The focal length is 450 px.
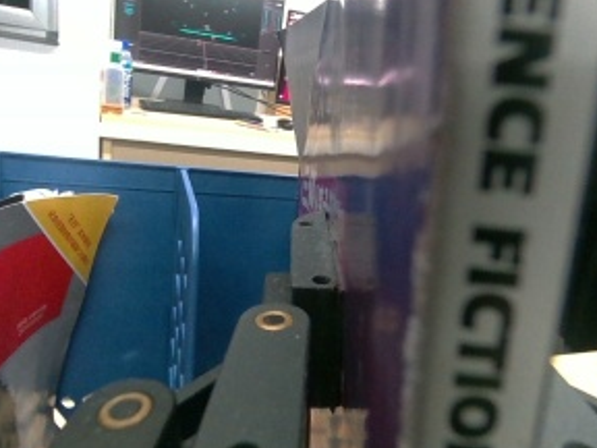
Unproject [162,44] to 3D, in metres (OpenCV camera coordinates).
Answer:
(-0.495, -0.654, 1.630)

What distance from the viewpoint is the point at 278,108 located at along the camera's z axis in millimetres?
1838

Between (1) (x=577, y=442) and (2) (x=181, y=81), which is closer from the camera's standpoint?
(1) (x=577, y=442)

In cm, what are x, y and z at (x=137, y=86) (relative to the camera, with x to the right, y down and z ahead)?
(-64.1, -55.1, 178.7)

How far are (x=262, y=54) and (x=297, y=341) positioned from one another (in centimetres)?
177.4

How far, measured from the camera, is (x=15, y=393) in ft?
0.613

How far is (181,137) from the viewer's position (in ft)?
4.378

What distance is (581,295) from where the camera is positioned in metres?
1.585

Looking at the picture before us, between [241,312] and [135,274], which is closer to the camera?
[135,274]

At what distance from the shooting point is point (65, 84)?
1.208 meters

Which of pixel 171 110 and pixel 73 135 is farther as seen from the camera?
pixel 171 110

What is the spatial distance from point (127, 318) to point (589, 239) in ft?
5.652

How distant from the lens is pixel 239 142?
4.543 feet

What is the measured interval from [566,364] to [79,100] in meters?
1.274

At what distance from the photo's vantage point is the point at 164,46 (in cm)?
163.6

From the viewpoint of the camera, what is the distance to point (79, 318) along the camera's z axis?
23.3cm

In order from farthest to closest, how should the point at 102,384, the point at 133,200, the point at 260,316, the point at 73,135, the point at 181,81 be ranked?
the point at 181,81 > the point at 73,135 > the point at 102,384 > the point at 133,200 > the point at 260,316

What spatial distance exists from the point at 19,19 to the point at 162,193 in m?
1.202

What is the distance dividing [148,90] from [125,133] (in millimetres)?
603

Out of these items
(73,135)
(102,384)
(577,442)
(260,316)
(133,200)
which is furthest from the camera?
(73,135)

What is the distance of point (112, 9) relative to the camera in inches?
61.50

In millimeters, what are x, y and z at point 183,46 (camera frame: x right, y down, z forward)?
(-423, -653, 1647)

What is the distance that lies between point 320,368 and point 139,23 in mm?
1773
